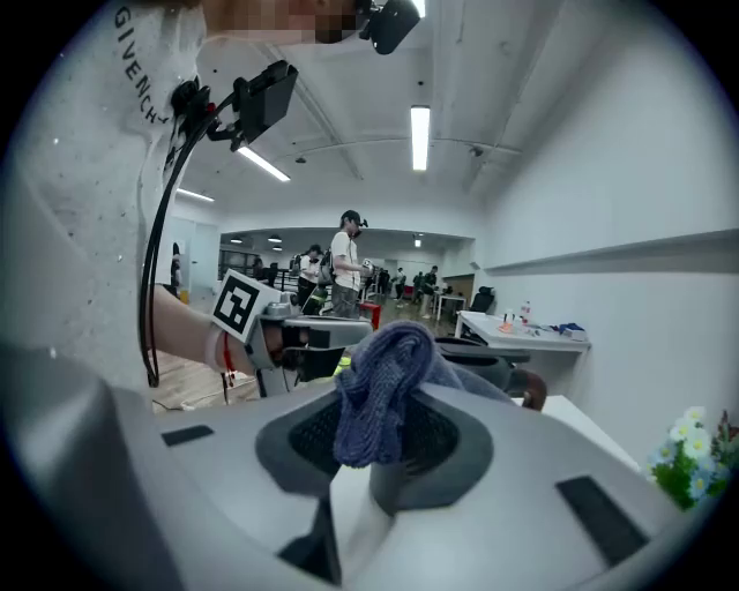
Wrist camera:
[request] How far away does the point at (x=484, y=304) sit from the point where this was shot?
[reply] about 295.9 centimeters
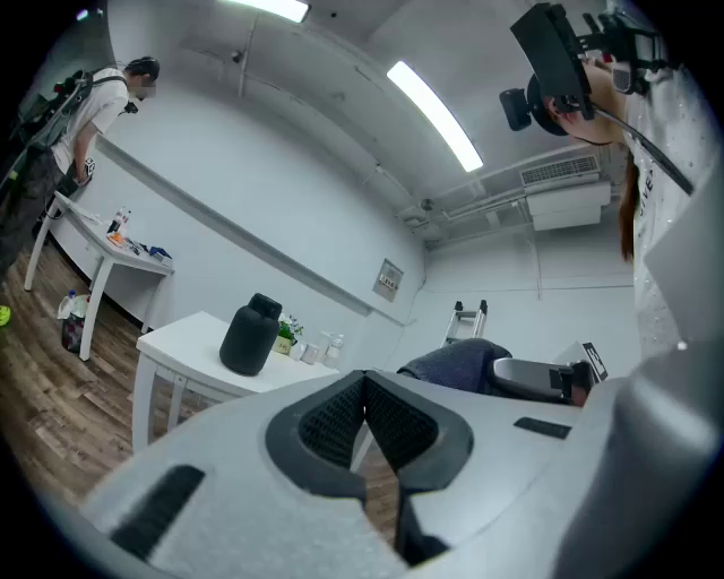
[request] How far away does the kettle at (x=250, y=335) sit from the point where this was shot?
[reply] about 40.5 centimeters
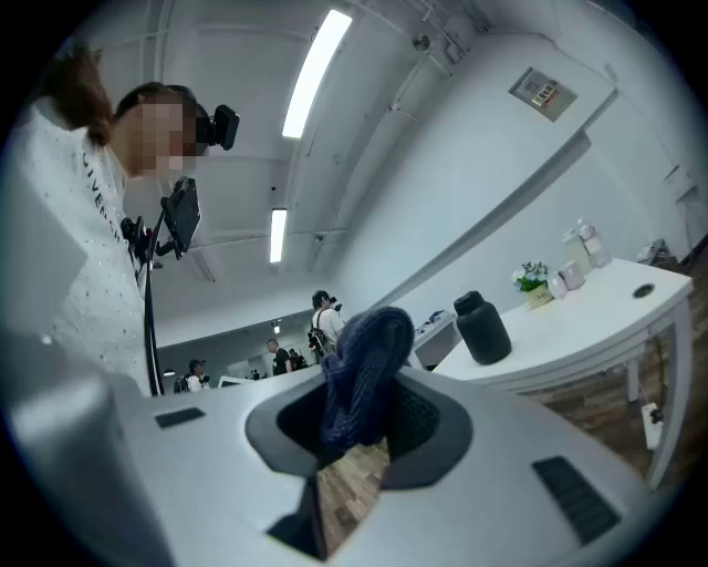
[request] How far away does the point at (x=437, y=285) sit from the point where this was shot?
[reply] about 221.0 centimeters
